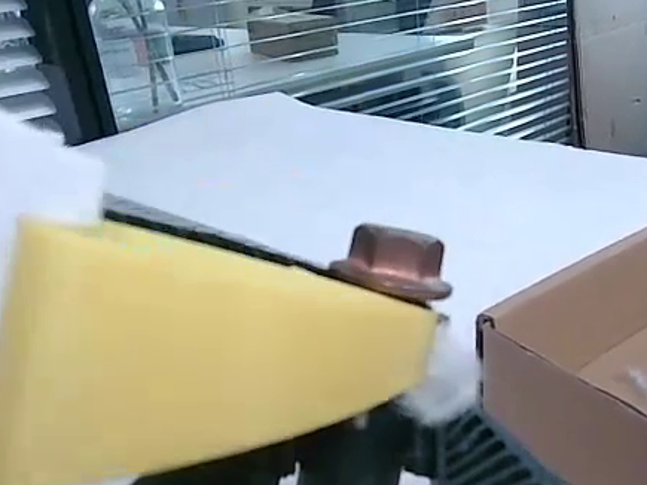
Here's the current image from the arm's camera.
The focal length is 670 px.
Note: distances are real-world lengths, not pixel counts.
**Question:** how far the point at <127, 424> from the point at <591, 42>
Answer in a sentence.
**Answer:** From the point at <127, 424> to the point at <591, 42> it is 0.953 m.

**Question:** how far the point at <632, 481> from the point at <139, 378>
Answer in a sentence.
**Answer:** From the point at <632, 481> to the point at <139, 378> it is 0.149 m.

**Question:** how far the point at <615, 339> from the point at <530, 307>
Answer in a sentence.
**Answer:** From the point at <615, 339> to the point at <530, 307> it is 0.056 m.

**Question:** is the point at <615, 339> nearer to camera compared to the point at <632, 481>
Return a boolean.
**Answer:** False

